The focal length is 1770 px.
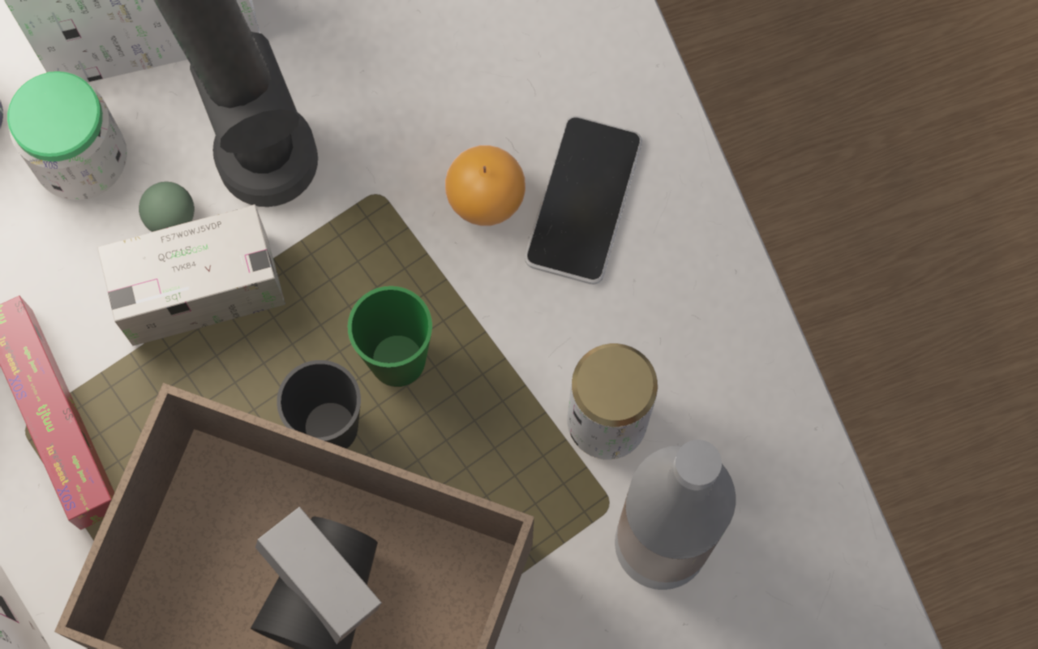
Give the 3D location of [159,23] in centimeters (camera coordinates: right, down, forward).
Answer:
(-30.1, -25.2, 147.9)

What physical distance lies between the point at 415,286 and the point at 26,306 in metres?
0.321

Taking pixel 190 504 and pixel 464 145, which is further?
pixel 464 145

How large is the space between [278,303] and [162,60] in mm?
248

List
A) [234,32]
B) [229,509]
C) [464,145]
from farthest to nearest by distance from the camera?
[464,145], [229,509], [234,32]

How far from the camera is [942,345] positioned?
84.74 inches

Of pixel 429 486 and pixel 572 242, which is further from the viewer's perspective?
pixel 572 242

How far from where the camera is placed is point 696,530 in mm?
1223

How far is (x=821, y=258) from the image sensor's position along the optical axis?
2.185m

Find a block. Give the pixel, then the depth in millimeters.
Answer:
(318, 573), 1332 millimeters

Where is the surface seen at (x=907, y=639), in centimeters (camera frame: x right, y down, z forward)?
(31.0, 25.1, 140.7)

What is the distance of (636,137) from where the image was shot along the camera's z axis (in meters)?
1.524

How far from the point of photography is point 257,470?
56.79 inches

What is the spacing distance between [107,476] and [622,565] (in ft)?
1.395

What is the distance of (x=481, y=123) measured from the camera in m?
1.536

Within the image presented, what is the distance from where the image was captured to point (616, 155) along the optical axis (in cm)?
151.9

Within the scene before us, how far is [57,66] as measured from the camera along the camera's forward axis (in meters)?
1.505

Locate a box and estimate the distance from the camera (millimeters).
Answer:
(190, 276), 1419 millimeters

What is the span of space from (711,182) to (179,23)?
0.511 metres
